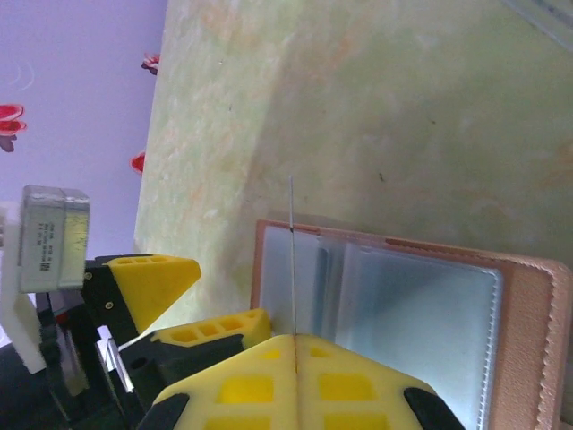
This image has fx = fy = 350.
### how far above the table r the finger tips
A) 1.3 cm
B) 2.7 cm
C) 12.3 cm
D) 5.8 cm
D) 5.8 cm

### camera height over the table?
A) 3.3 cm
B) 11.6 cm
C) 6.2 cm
B) 11.6 cm

